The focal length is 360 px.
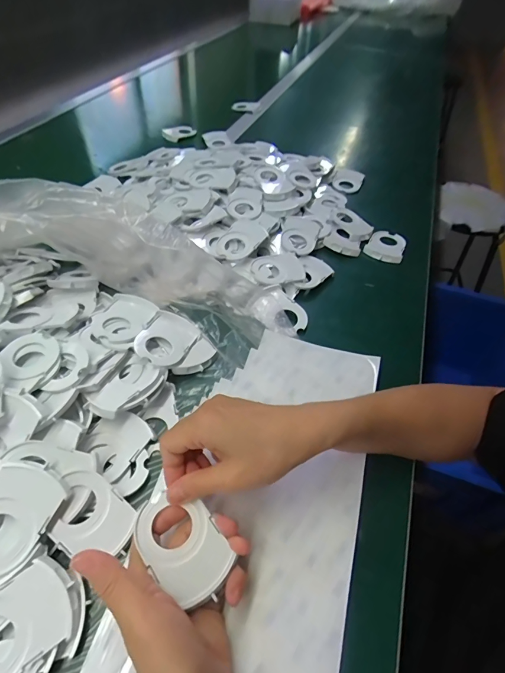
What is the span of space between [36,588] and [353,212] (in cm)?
61.8

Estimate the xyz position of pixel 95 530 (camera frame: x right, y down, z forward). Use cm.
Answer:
(-13.0, 16.0, 29.8)

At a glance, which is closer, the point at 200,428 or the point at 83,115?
the point at 200,428

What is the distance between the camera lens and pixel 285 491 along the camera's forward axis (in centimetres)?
31.9

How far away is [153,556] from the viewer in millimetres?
258

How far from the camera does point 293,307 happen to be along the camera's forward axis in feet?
1.551

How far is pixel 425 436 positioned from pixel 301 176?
0.507 m

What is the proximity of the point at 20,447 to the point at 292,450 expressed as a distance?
0.227m

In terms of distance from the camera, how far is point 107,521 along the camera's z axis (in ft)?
0.995

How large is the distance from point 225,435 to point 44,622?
184mm

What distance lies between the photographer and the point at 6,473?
0.287 meters

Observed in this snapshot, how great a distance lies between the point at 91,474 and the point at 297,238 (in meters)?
0.418

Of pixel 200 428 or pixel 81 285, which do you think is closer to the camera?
pixel 200 428

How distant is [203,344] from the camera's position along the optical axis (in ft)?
1.418

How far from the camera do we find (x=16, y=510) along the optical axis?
28.2 cm

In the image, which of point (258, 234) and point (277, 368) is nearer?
point (277, 368)

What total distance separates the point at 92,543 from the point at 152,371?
15.9 centimetres

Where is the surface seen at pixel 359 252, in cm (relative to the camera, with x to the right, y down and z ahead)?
(16.6, -12.9, 56.0)

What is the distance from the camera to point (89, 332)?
395mm

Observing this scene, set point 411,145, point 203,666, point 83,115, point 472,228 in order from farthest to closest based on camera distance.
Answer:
point 83,115 > point 472,228 > point 411,145 > point 203,666

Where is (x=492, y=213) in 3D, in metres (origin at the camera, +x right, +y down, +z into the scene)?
(0.778, -0.398, 1.174)

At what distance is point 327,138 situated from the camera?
1020 millimetres

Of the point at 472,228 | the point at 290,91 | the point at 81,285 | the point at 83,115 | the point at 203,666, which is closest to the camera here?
the point at 203,666
